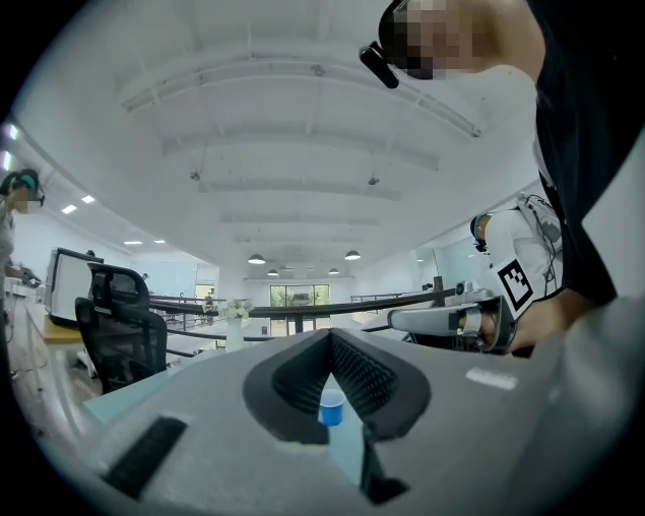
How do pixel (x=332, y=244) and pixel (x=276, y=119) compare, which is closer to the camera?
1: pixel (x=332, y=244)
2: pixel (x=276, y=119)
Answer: 2: pixel (x=276, y=119)
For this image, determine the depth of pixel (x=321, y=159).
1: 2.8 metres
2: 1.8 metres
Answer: 1: 2.8 metres
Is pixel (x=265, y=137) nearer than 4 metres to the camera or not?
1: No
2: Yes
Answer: 2: Yes
